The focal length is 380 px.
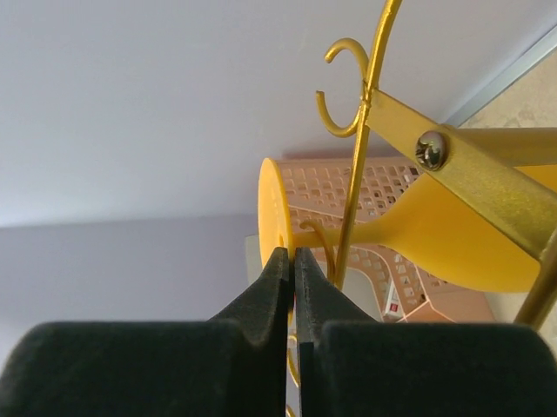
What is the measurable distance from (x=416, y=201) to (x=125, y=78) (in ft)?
1.22

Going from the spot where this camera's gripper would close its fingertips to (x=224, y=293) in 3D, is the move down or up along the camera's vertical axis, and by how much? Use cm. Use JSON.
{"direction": "down", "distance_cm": 19.1}

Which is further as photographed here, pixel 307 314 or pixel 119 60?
pixel 119 60

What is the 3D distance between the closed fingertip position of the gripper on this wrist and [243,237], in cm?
84.0

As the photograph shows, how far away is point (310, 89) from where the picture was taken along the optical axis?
468 millimetres

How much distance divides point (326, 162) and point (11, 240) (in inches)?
29.66

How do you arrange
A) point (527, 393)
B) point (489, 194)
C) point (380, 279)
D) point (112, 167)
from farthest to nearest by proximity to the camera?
point (380, 279) → point (112, 167) → point (489, 194) → point (527, 393)

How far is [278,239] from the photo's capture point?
0.516 ft

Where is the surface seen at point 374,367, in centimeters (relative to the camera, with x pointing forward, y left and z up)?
(3.1, -0.8, -1.4)

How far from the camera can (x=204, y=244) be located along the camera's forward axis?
96.0 cm

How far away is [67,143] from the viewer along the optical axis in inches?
21.59

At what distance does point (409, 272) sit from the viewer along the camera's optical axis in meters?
0.63

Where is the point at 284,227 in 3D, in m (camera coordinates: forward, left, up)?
(0.149, -0.002, -0.007)

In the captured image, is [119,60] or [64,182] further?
[64,182]

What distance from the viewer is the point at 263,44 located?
389 millimetres

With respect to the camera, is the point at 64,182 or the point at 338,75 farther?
the point at 64,182

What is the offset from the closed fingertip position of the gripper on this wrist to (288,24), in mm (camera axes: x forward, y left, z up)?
(216, -4, 195)

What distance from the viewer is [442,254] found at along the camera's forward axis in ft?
0.51

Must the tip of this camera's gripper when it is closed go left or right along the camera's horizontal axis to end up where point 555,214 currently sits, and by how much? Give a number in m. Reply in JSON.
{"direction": "right", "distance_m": 0.045}

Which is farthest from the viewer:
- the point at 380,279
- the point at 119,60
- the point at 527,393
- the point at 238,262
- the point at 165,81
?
the point at 238,262

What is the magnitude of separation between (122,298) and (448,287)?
2.342ft

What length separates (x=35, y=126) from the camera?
0.50 m

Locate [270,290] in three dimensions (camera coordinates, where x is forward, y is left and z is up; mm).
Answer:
(97, 2, -21)

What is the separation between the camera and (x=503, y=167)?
0.08 meters

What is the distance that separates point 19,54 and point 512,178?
1.473ft

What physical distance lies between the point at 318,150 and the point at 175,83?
274 millimetres

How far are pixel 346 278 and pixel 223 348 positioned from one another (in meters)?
0.72
